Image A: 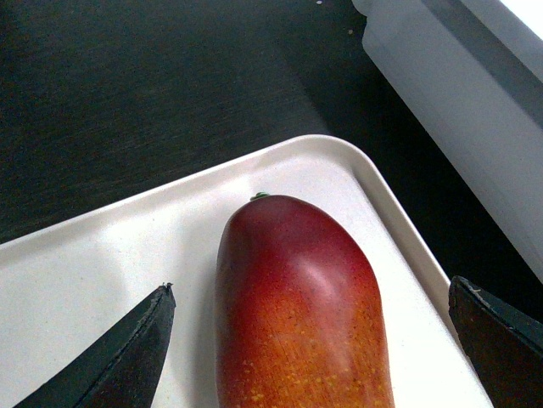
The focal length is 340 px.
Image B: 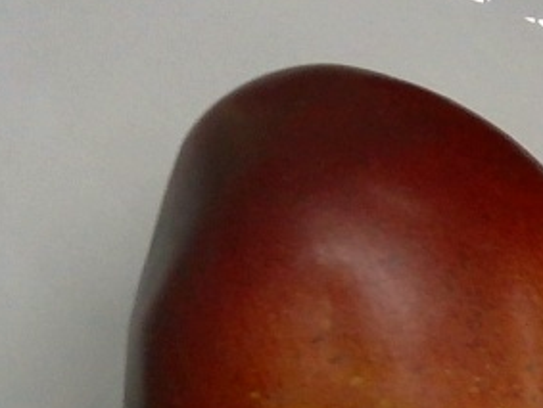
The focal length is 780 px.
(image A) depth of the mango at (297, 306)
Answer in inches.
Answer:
approx. 4.1 inches
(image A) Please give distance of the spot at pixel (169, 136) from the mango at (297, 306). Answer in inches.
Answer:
approx. 5.7 inches
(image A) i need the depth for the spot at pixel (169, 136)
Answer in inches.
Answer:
approx. 8.1 inches
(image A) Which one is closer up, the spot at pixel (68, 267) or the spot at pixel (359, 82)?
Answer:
the spot at pixel (68, 267)
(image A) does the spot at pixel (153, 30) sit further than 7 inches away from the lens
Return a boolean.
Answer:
true
